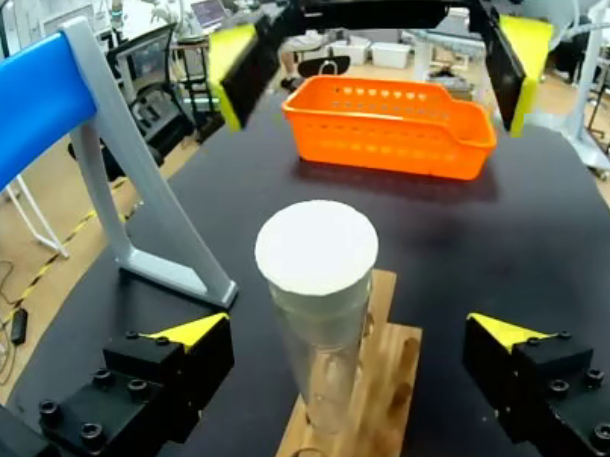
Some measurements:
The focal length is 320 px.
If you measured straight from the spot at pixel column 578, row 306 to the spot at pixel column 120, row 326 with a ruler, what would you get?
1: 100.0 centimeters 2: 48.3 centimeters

2

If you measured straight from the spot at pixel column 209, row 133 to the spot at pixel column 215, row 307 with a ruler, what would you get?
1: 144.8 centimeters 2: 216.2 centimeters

2

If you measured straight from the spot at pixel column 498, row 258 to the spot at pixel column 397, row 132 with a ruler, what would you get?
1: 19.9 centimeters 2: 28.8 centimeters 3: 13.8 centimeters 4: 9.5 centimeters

1

